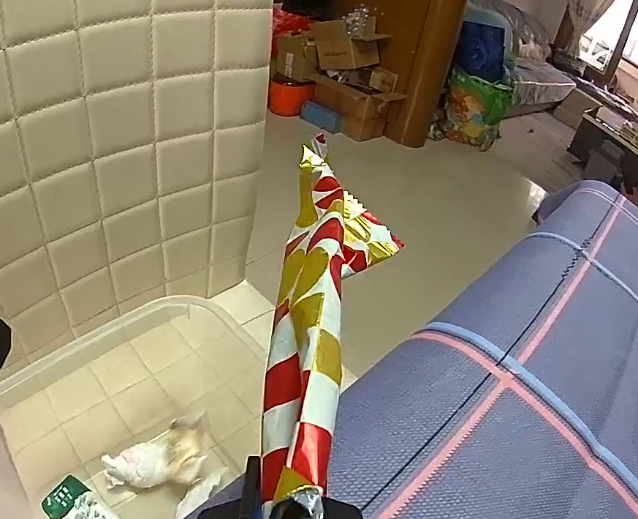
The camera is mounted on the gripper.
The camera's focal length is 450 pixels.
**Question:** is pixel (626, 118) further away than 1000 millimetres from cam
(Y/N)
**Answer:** Y

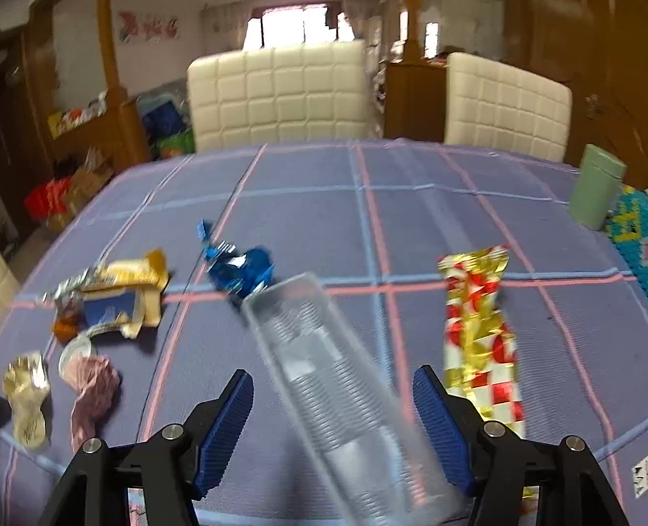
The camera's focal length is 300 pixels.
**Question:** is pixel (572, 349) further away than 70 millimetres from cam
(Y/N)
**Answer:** Y

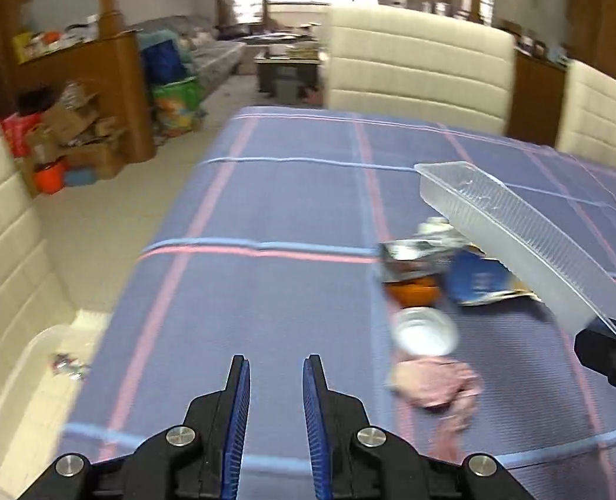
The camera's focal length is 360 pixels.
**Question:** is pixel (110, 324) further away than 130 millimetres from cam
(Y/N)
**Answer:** Y

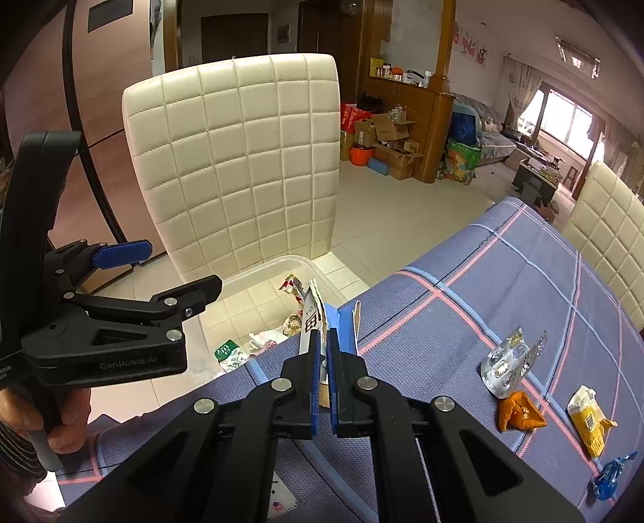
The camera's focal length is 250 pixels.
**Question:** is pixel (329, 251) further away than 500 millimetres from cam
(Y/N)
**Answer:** Y

